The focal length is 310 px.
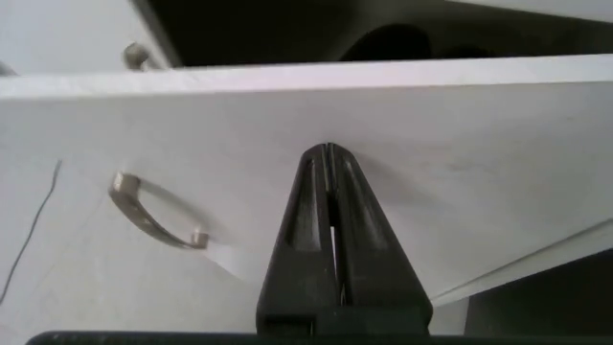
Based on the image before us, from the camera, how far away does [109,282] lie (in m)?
0.89

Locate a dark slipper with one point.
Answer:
(392, 40)

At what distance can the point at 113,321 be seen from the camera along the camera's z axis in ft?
2.78

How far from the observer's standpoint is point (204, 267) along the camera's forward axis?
0.89m

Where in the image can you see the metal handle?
(147, 222)
